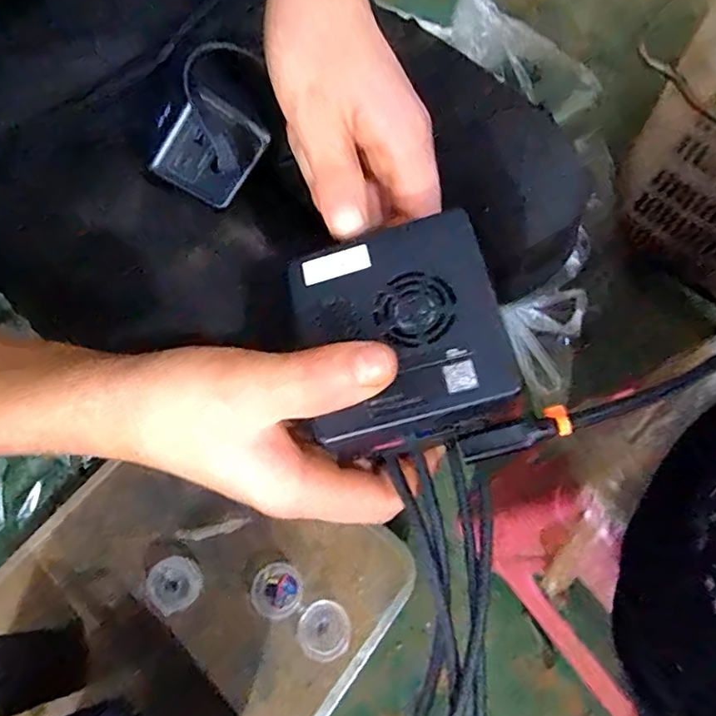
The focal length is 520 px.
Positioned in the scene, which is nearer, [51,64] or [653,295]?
[51,64]

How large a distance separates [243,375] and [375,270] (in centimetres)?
6.2

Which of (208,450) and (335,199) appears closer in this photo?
(208,450)

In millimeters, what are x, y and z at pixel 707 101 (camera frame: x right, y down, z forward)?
(346, -255, 507)

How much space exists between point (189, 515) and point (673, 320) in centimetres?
66.9

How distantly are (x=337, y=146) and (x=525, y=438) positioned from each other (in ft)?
0.43

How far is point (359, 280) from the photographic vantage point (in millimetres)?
195

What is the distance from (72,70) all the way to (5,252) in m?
0.13

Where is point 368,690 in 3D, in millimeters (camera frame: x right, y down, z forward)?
(11, 330, 525)

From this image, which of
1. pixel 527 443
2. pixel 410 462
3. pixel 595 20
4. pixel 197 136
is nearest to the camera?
pixel 527 443

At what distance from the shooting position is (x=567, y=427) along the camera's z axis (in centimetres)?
18.4

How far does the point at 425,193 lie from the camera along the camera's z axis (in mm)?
221

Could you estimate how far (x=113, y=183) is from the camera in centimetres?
34.6

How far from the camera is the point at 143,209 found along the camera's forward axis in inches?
14.07

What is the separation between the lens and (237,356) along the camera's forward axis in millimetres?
179

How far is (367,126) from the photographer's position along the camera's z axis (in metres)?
0.21

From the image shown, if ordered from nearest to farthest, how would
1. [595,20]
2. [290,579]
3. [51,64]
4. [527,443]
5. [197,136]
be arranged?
[527,443], [197,136], [51,64], [290,579], [595,20]

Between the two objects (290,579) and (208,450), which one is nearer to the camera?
(208,450)

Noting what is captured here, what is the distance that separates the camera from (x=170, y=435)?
0.605 ft

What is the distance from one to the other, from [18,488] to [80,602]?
6.48 inches

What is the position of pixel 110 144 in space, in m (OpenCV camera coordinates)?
(-0.160, -0.138, 0.336)

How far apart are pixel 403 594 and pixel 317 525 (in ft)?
0.32

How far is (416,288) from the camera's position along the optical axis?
0.19 m
